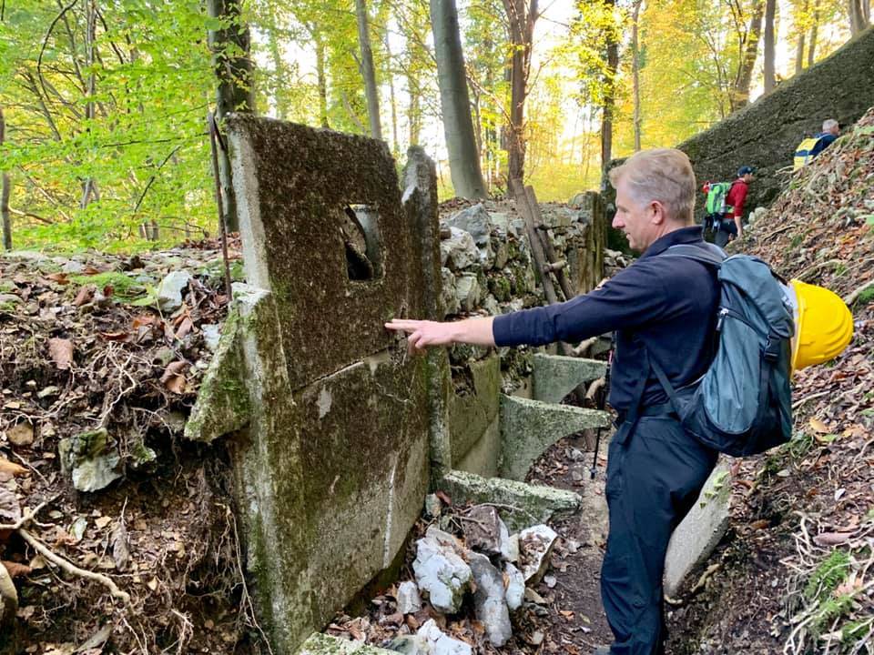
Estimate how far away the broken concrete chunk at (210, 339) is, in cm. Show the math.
Edges: (208, 323), (213, 352)
Real span ≈ 12.2 cm
Apparent span = √((213 − 208)² + (352 − 323)²) = 29 px
Focal length ≈ 500 px
Depth = focal length × real span / apparent span = 500 × 12.2 / 29 = 210.3 cm
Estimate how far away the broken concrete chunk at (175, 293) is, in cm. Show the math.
Edges: (180, 269), (165, 311)
Real span ≈ 20.5 cm
Apparent span = √((180 − 165)² + (311 − 269)²) = 45 px
Depth = focal length × real span / apparent span = 500 × 20.5 / 45 = 227.8 cm
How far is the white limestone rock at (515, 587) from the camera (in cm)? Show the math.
Edges: (510, 563), (515, 610)
Real span ≈ 29.3 cm
Apparent span = √((515 − 510)² + (610 − 563)²) = 47 px
Depth = focal length × real span / apparent span = 500 × 29.3 / 47 = 311.7 cm
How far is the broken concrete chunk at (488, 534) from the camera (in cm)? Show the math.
Edges: (489, 504), (489, 557)
Real span ≈ 33.6 cm
Apparent span = 557 − 504 = 53 px
Depth = focal length × real span / apparent span = 500 × 33.6 / 53 = 317.0 cm
